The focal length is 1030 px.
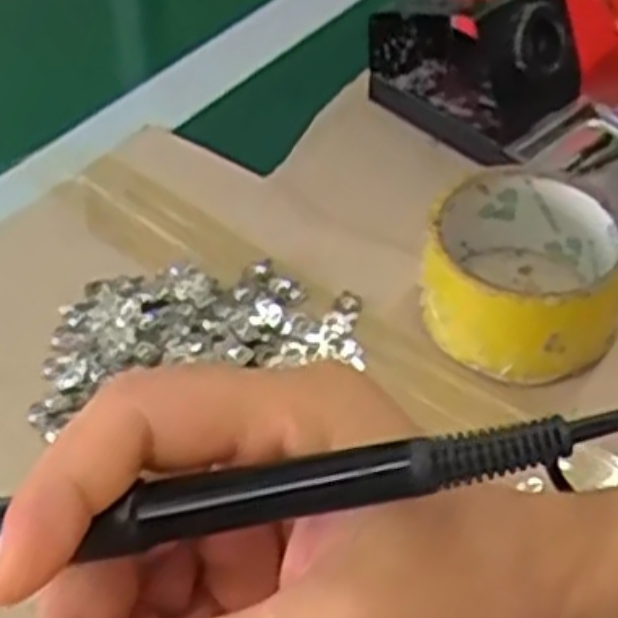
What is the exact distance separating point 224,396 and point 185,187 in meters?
0.304

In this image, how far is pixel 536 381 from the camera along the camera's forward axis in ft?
1.382

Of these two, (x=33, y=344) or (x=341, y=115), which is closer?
(x=33, y=344)

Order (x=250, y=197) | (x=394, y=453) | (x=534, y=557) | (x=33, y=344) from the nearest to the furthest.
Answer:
1. (x=394, y=453)
2. (x=534, y=557)
3. (x=33, y=344)
4. (x=250, y=197)

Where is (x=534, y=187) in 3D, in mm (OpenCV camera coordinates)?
(100, -54, 454)

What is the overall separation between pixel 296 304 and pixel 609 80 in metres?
0.292

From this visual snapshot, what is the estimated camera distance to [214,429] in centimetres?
22.4

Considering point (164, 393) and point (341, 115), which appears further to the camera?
point (341, 115)

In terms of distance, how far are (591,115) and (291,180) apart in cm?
16.4

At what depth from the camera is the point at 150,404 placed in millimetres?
222

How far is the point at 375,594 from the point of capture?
0.215 meters

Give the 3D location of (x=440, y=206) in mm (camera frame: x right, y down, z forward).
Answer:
(55, -43, 435)

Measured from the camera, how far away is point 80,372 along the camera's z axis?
424mm

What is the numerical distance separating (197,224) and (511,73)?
0.558 feet

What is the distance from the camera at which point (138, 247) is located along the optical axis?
490 mm

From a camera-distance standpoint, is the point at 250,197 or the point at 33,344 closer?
the point at 33,344

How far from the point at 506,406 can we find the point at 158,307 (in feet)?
0.508

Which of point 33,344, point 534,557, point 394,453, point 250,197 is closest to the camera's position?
point 394,453

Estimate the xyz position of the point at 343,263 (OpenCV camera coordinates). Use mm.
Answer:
(16, -21, 481)

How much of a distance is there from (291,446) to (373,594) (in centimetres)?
3.7

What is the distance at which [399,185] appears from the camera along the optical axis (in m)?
0.521

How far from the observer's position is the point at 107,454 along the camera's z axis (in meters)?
0.217

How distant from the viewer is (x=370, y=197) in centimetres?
51.2
